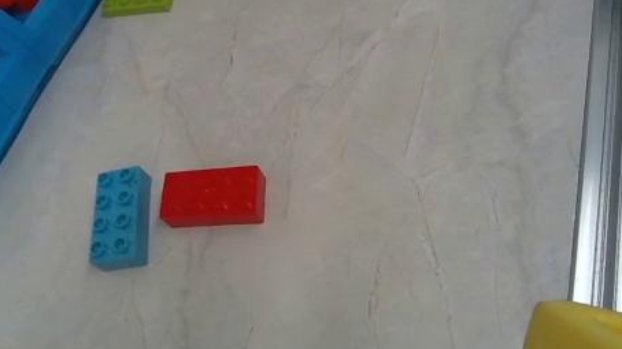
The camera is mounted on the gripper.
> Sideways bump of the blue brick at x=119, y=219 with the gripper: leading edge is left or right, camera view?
left
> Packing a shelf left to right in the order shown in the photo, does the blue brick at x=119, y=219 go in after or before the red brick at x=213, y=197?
before
